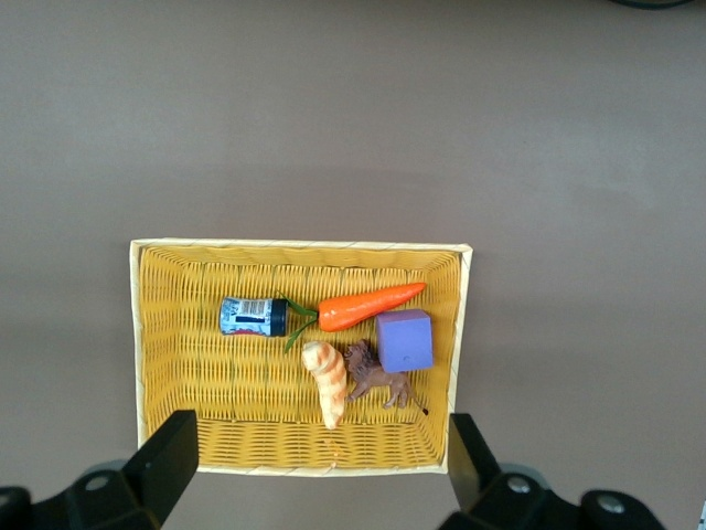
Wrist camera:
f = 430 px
Q1. From this vantage point, how far off is point <547, 407>?
A1. The camera sees point <547, 407> at a depth of 0.591 m.

Q2. How far away does point <425, 186> sit from the point where this was shot?
A2. The depth of point <425, 186> is 0.540 m.

Q3. What distance separates point <81, 250> from the camera?
A3. The range from the camera to point <81, 250> is 0.531 m.

